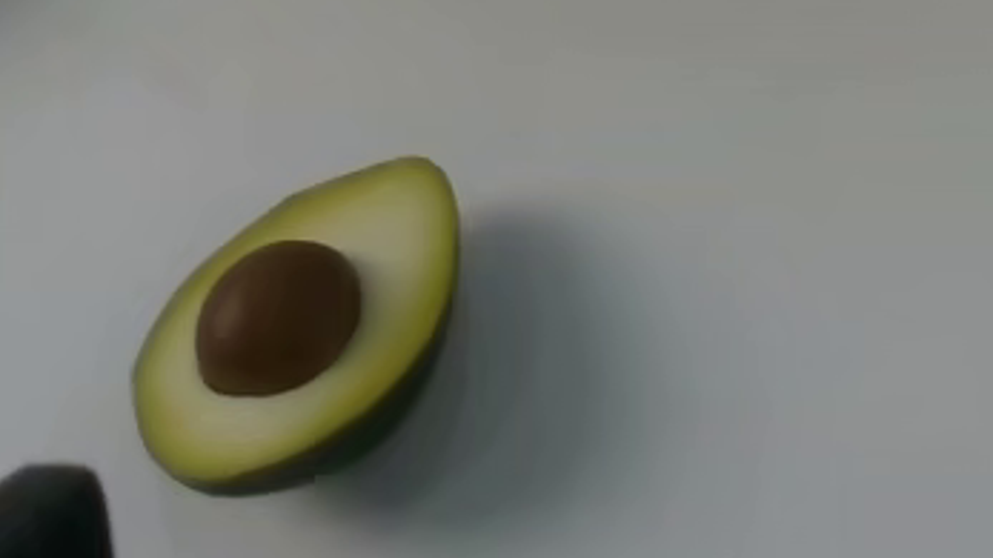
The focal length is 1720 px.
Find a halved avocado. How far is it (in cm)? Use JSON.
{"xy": [299, 327], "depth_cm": 37.3}
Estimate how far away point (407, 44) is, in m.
0.457
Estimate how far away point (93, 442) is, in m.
0.409
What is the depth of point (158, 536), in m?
0.397
